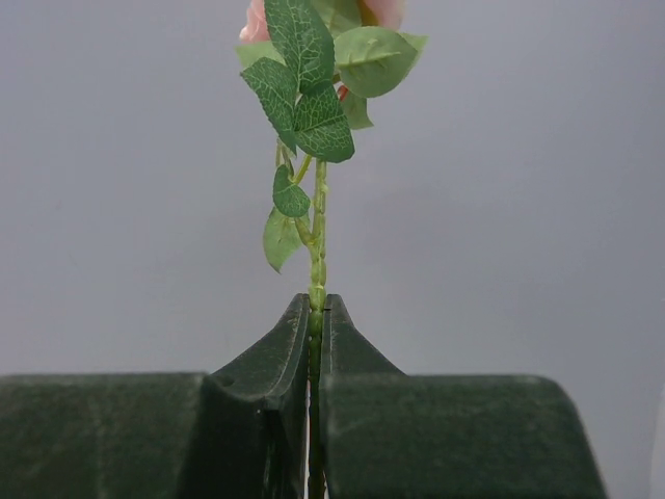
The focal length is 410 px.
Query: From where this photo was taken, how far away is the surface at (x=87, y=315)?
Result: 44.8 cm
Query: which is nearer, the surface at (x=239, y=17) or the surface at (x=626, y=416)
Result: The surface at (x=239, y=17)
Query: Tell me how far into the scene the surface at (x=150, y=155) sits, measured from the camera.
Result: 41.4 cm
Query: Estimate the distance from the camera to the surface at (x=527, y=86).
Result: 41.3 cm
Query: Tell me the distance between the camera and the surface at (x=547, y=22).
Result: 40.1 cm
